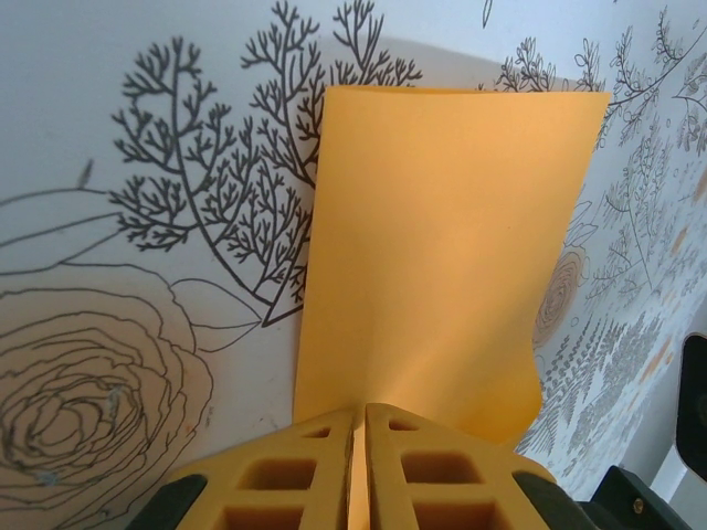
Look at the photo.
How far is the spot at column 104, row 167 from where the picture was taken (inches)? ~1.8 in
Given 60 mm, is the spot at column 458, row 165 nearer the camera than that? nope
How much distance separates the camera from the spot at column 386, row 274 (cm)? ~7.9 cm
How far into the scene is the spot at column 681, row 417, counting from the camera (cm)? ~13.1 cm
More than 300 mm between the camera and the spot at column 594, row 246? nope
